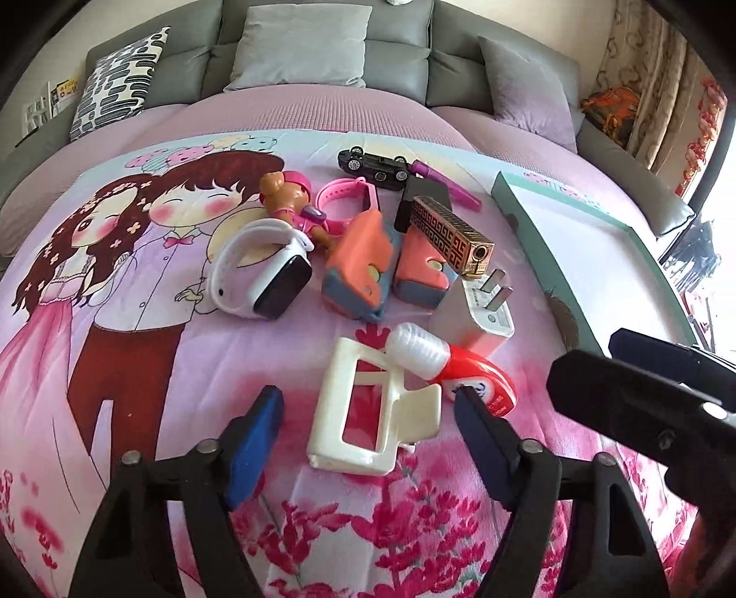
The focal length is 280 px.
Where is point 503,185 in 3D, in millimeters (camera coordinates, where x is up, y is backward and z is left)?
(135, -244, -141)

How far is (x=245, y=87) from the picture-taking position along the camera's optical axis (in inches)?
20.85

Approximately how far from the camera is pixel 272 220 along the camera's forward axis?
136 millimetres

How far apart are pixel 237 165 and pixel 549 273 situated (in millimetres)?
305

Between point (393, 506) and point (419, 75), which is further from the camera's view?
point (419, 75)

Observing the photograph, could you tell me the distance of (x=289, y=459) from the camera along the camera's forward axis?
109 mm

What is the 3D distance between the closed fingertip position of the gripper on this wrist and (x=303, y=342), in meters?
0.04

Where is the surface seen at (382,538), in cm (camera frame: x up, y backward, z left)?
(-9.4, -9.3, -0.7)

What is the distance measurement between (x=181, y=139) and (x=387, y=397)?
47.7 cm

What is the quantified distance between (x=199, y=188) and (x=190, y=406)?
0.658 feet

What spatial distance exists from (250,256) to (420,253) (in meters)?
0.11

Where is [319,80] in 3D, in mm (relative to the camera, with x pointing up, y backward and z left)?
(651, -568, 129)

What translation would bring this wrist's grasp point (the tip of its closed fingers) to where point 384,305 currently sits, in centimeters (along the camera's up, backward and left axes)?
(4.1, -2.5, -1.0)

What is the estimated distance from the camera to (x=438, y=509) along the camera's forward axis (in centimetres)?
10.3

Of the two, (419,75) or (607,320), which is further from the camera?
(419,75)

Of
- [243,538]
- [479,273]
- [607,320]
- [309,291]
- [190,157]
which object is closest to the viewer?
[243,538]

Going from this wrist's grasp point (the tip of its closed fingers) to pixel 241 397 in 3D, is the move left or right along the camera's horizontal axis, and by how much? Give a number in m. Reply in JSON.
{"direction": "left", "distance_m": 0.059}

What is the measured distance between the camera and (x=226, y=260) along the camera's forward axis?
0.14 m

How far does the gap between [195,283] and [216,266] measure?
3.2 centimetres

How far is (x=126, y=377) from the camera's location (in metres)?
0.11

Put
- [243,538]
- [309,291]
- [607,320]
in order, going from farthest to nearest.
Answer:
[607,320], [309,291], [243,538]

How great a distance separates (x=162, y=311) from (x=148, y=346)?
25 mm

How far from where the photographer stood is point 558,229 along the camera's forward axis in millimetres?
261

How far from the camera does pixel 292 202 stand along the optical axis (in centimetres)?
17.6

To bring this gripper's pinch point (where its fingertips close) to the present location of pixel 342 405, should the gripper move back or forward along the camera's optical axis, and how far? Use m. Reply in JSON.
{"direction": "back", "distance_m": 0.030}

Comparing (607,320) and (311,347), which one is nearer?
(311,347)

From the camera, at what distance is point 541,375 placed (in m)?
0.15
